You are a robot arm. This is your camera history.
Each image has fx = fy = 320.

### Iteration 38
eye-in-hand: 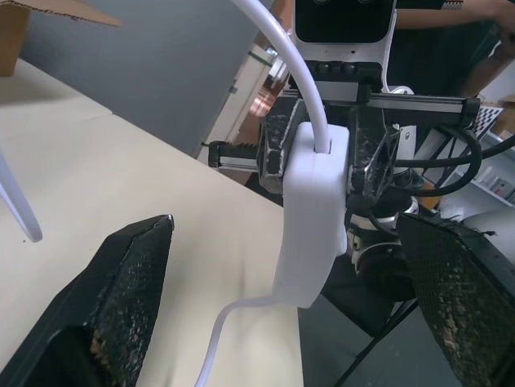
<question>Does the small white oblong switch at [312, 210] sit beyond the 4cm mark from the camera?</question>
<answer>yep</answer>
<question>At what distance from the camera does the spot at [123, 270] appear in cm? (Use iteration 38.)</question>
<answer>6.7</answer>
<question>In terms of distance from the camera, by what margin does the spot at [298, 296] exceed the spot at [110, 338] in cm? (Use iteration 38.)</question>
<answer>5.2</answer>

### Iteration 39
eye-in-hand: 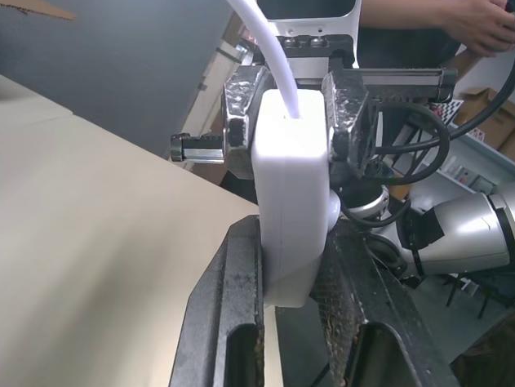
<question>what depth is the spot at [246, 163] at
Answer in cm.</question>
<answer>7.4</answer>
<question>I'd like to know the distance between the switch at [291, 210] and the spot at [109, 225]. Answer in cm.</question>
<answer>33.4</answer>
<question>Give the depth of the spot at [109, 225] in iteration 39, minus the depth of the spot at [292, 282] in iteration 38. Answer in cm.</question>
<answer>24.7</answer>
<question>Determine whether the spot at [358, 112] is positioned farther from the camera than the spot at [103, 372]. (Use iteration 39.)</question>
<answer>nope</answer>
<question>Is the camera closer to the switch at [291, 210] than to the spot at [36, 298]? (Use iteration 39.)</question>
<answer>yep</answer>
